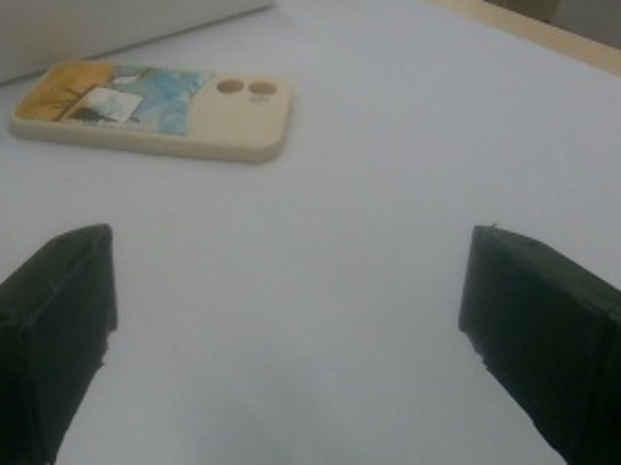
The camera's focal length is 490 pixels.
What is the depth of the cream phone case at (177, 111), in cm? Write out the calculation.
Actual span ≈ 16.6 cm
Endpoints: (22, 99), (288, 121)
Span in the image = √((288 - 22)² + (121 - 99)²) = 267 px
Distance = focal length · actual span / span in the image = 490 · 16.6 / 267 = 30.5 cm
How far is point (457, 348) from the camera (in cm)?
19.8
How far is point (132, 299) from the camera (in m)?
0.21
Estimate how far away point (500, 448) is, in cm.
17.0
